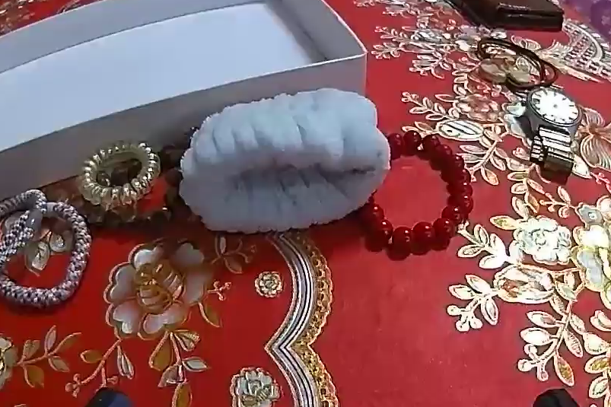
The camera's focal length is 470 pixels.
Please say whether the pale blue scrunchie is too wide for gripper fingers that open to 30 millimeters. yes
Toward which side of the frame must the white tray at (10, 116) be moved to get to the pale blue scrunchie? Say left or right. right
Horizontally in the photo, is the path from the watch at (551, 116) to the white tray at (10, 116) to the right or to the left? left
Relative to where the white tray at (10, 116) is, is the pale blue scrunchie closer to the lens or farther from it? closer
